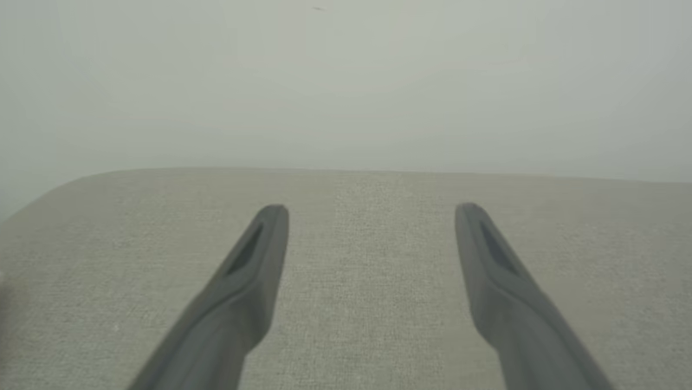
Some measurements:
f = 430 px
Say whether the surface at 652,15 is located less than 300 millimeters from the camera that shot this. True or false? False
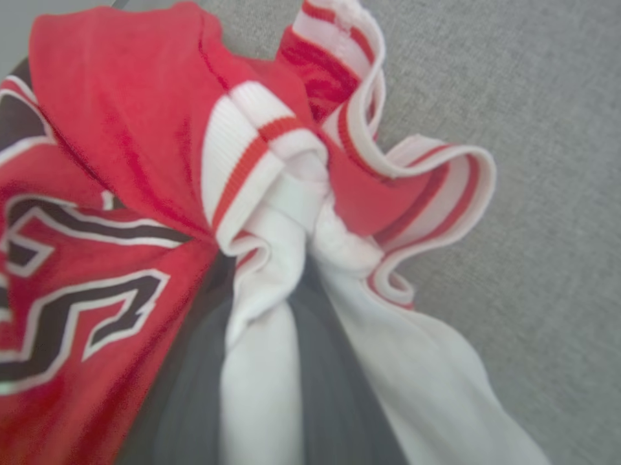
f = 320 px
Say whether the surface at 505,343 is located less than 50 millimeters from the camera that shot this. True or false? False
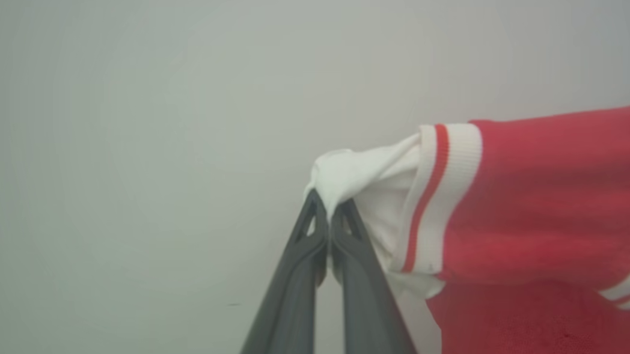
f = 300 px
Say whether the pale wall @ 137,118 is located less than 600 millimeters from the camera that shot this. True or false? True
